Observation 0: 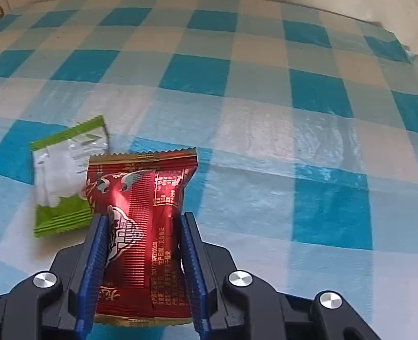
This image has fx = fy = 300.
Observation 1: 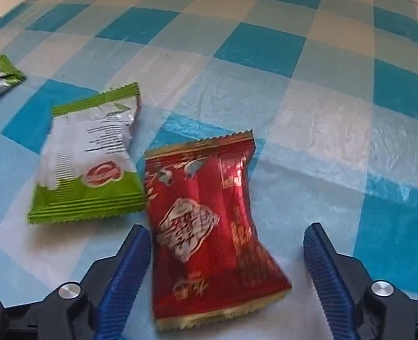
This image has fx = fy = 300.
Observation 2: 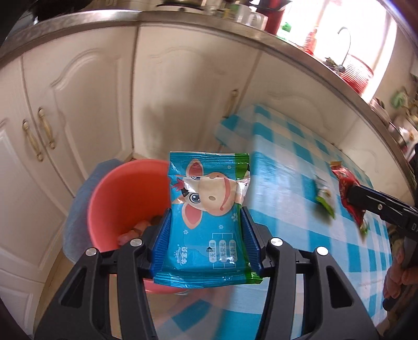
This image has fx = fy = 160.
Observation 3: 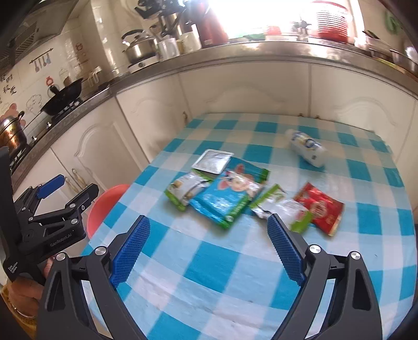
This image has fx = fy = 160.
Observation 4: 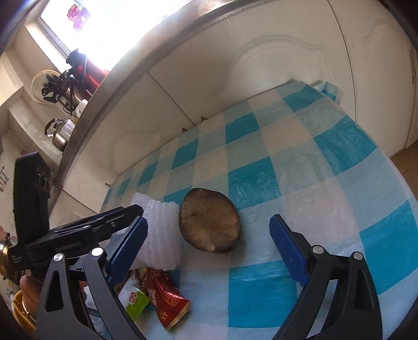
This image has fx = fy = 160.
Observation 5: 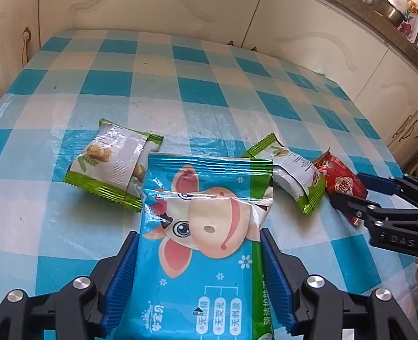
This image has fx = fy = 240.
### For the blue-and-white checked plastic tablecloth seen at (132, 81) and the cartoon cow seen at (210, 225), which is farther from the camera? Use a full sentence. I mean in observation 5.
Measured from the camera, the farther of the blue-and-white checked plastic tablecloth seen at (132, 81) and the cartoon cow seen at (210, 225) is the blue-and-white checked plastic tablecloth.

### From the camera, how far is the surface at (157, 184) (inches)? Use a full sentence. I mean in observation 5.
The camera is separated from the surface at (157, 184) by 5.3 inches.

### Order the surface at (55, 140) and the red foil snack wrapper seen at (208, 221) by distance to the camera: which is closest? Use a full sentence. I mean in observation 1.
Looking at the surface at (55, 140) and the red foil snack wrapper seen at (208, 221), what sits nearer the lens is the red foil snack wrapper seen at (208, 221).

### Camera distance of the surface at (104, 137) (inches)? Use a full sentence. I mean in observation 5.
The distance from the camera to the surface at (104, 137) comes out to 6.2 inches.

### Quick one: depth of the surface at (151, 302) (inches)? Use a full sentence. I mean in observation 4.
From the lens, the surface at (151, 302) is about 4.7 inches away.

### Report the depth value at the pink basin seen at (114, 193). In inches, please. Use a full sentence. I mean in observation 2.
From where the picture was taken, the pink basin seen at (114, 193) is about 10.2 inches away.

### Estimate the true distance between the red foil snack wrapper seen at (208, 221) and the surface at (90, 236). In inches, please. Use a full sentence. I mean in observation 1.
The red foil snack wrapper seen at (208, 221) and the surface at (90, 236) sit about 2.3 inches from each other.

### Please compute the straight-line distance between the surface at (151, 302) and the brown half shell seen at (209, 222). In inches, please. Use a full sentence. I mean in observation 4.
The surface at (151, 302) and the brown half shell seen at (209, 222) are 4.5 inches apart.

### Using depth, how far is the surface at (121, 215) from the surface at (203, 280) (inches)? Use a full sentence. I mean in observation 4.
Measured point to point, the surface at (121, 215) and the surface at (203, 280) are 3.9 inches apart.

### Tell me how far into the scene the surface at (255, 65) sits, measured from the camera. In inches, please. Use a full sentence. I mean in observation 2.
The z-distance from the camera to the surface at (255, 65) is 14.9 inches.

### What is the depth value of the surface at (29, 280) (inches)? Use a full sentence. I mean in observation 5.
The surface at (29, 280) sits 4.0 inches from the camera.

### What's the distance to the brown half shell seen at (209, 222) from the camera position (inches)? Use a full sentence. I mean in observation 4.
The brown half shell seen at (209, 222) appears at a camera distance of 5.0 inches.

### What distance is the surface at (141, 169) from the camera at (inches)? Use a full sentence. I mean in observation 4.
The surface at (141, 169) lies at roughly 14.7 inches from the camera.

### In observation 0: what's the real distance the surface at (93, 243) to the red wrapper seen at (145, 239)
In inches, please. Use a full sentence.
The estimated distance from the red wrapper seen at (145, 239) to the surface at (93, 243) is 0.9 inches.

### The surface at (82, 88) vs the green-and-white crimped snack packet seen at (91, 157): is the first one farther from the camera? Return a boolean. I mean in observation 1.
true

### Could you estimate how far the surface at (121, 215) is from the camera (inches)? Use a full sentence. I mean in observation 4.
The range from the camera to the surface at (121, 215) is 5.3 inches.

